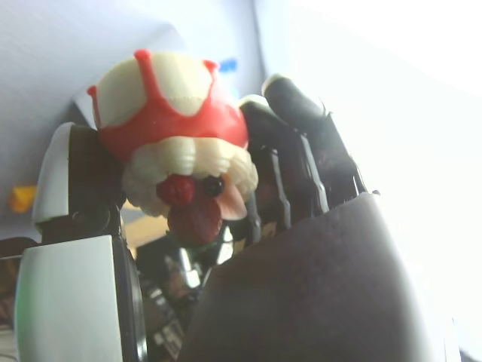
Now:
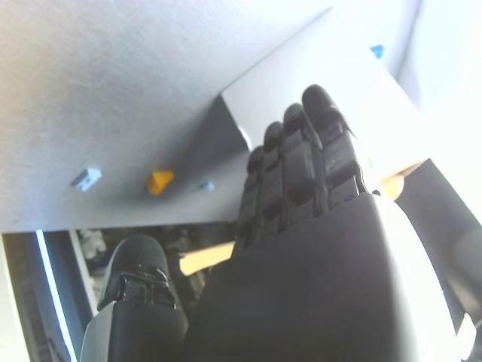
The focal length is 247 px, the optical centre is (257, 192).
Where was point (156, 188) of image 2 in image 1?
[19, 205]
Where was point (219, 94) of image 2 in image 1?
[71, 99]
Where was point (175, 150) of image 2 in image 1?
[36, 161]
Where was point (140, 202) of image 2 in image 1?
[7, 227]
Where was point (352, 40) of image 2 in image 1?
[187, 50]
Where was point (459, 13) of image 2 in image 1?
[280, 32]
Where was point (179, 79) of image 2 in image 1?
[18, 84]
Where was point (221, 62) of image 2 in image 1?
[64, 68]
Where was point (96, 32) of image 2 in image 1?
out of view
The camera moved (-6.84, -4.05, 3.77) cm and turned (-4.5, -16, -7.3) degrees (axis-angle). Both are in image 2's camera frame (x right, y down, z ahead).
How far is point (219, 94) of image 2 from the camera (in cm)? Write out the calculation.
In image 1: (71, 99)
Lens distortion: small
Corrected for the turn = (71, 99) rotated by (4.5, 16, 7.3) degrees = (170, 75)
Disparity in x = 170 − 219 = -49 px
Pixels from centre = 170 − 257 = -87 px
Depth = (focal length × move right − pixels from centre × move ahead) ÷ disparity = (247 × (-6.84) − (-87) × 3.77) ÷ (-49) = (-1689.48 − (-327.99)) ÷ (-49) = -1361.49 ÷ (-49) = 27.8 cm
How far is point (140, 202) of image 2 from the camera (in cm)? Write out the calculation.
In image 1: (7, 227)
Lens distortion: too large to triangulate
Estimated depth ≈ 43.9 cm
